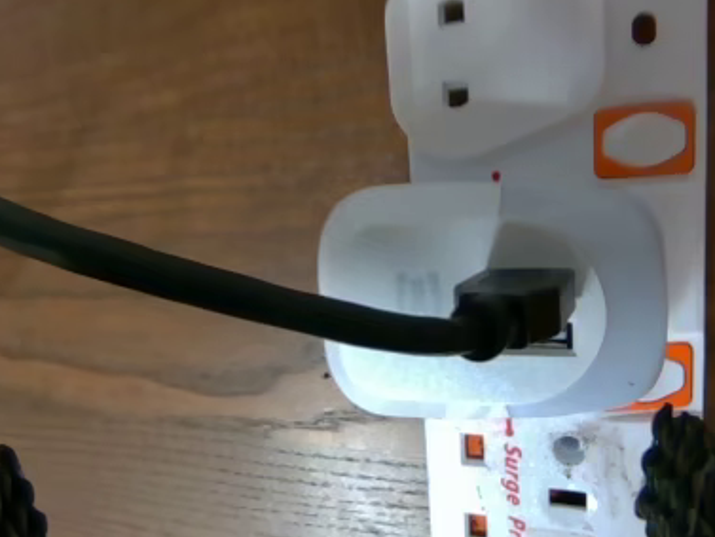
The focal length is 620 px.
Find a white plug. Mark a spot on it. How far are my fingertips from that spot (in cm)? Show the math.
Where the fingertips would meet: at (317, 496), depth ≈ 9.5 cm
White plug: at (495, 6), depth ≈ 13.5 cm
Forward = object depth − fingertip depth = 13.5 − 9.5 = 4.0 cm
Right of the fingertips ≈ 3.9 cm
Down from the fingertips ≈ -9.3 cm
Total distance = √(forward² + right² + down²) = √(4.0² + 3.9² + (-9.3)²) = 10.8 cm
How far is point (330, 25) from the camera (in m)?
0.18
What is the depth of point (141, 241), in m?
0.22
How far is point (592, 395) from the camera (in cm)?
11.5
